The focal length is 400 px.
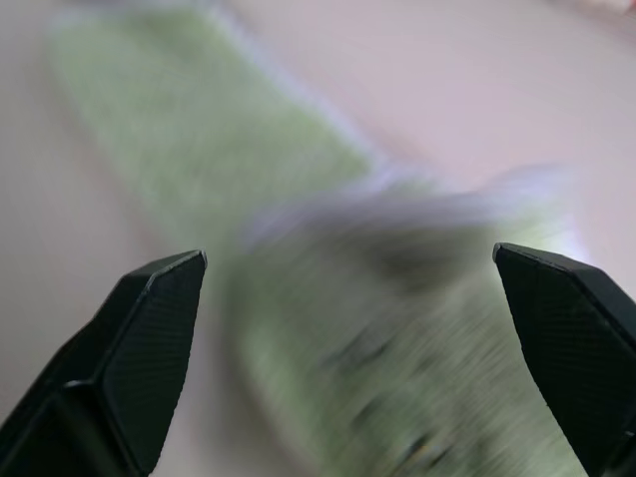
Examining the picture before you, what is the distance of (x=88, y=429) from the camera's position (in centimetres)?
5.7

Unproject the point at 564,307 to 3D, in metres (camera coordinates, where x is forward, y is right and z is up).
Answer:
(0.074, 0.046, -0.013)

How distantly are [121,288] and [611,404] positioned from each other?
3.32 inches

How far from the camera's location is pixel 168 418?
0.245 feet

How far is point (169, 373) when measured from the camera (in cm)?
7.6

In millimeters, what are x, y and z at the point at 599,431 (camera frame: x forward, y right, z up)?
(65, 46, -32)

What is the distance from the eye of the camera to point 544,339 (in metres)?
0.08

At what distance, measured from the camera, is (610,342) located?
2.44 inches

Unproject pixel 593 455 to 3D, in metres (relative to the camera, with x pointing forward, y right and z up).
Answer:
(0.066, 0.046, -0.036)

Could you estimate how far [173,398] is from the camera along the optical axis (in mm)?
77

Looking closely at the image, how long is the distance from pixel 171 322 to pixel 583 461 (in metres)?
0.08

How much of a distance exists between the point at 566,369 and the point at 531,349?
1.2 centimetres

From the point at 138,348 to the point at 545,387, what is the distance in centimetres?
7.8

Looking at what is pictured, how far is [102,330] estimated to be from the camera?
62 mm

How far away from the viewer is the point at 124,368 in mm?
60

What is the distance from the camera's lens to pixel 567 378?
2.87 inches

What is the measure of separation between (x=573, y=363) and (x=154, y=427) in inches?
2.99
